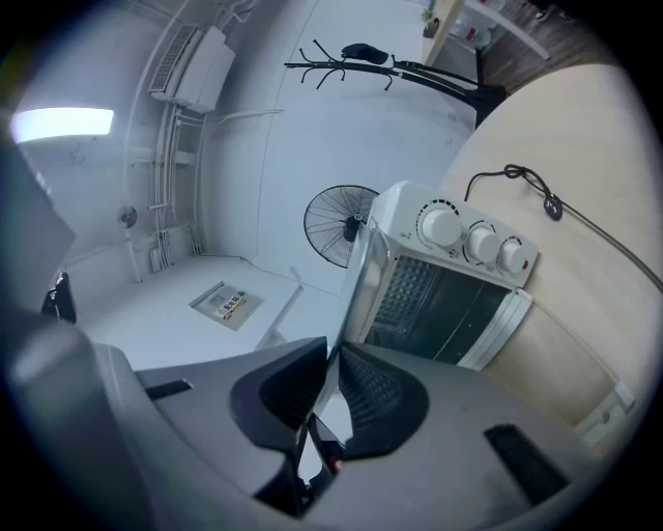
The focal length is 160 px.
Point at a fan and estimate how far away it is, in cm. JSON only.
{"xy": [334, 224], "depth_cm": 115.1}
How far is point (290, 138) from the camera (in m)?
1.270
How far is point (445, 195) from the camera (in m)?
0.139
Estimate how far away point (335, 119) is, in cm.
115.2
